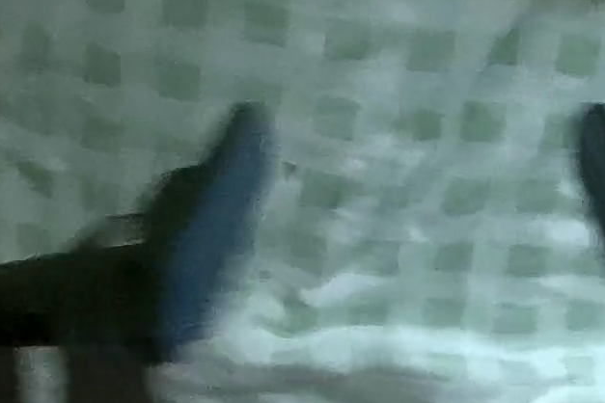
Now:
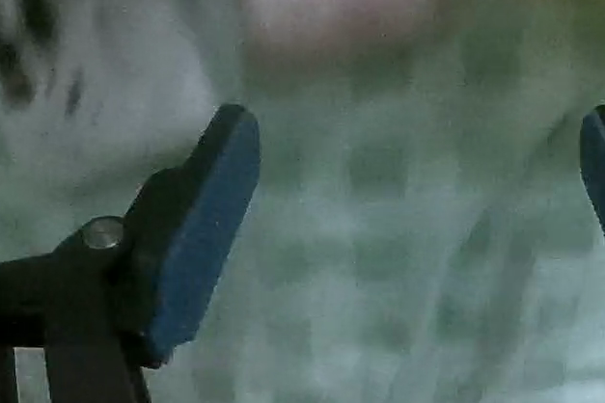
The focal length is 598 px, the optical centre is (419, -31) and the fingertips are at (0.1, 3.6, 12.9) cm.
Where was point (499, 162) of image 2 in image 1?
out of view
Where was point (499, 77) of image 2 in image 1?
out of view
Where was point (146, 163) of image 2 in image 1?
out of view
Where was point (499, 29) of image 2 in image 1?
out of view
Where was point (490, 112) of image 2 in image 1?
out of view
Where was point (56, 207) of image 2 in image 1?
out of view
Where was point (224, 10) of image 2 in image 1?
out of view
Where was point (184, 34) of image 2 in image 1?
out of view
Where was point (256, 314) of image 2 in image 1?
[311, 89]
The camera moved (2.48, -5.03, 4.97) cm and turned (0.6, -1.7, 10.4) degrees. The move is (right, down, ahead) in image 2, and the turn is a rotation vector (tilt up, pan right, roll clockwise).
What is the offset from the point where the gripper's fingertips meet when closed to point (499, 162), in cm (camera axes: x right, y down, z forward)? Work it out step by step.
Match in image 1: out of view, so can't triangulate
Estimated depth ≈ 14.6 cm
Right of the camera ≈ 2.0 cm
Down from the camera ≈ 4.9 cm
From the fingertips = (right, down, depth) − fingertips = (2.0, 4.9, 14.6) − (0.1, 3.6, 12.9) = (1.9, 1.3, 1.7) cm
Between the fingers? maybe
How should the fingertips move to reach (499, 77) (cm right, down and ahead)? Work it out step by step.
Match in image 1: out of view, so can't triangulate
Estimated depth ≈ 14.6 cm
Right of the camera = (x − centre x) × depth / focal length = (499 − 419) × 14.6 / 598 = 2.0 cm
Down from the camera = (y − centre y) × depth / focal length = (77 − (-31)) × 14.6 / 598 = 2.6 cm
From the fingertips = (right, down, depth) − fingertips = (2.0, 2.6, 14.6) − (0.1, 3.6, 12.9) = (1.9, -1.0, 1.7) cm
Between the fingers? no
